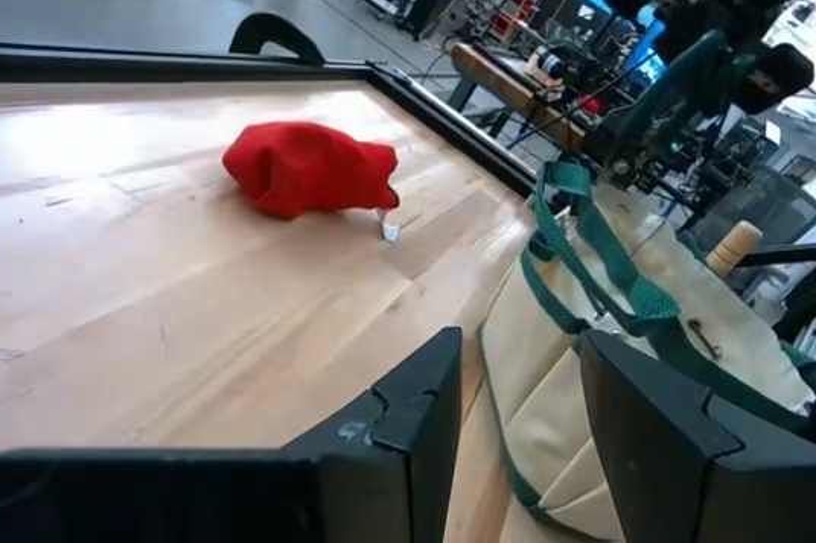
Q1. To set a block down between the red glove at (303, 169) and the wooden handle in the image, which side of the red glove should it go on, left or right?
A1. Right.

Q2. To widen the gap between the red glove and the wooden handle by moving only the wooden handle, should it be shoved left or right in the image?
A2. Right.

